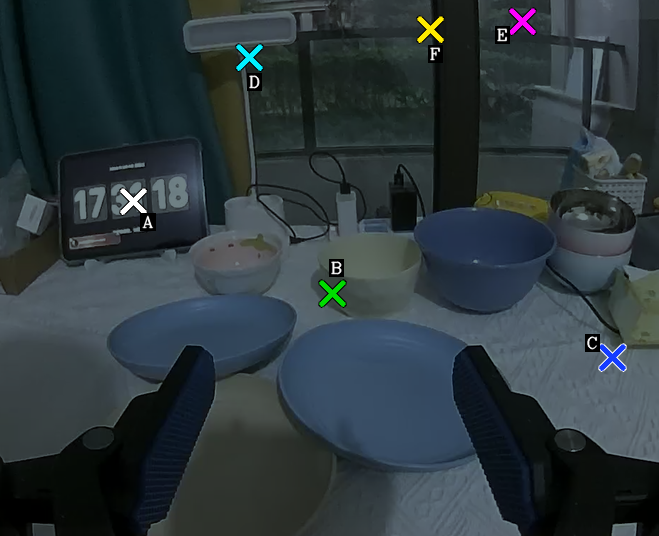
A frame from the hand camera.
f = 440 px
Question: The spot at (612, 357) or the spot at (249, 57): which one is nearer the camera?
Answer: spot at (612, 357)

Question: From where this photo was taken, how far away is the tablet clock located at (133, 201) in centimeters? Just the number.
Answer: 63.6

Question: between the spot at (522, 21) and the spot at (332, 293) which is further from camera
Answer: spot at (522, 21)

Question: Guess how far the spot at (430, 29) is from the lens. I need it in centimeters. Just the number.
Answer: 68.6

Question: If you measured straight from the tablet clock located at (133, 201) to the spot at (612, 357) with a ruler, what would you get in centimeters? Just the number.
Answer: 67.8

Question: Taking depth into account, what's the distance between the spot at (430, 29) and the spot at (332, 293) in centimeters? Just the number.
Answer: 52.1

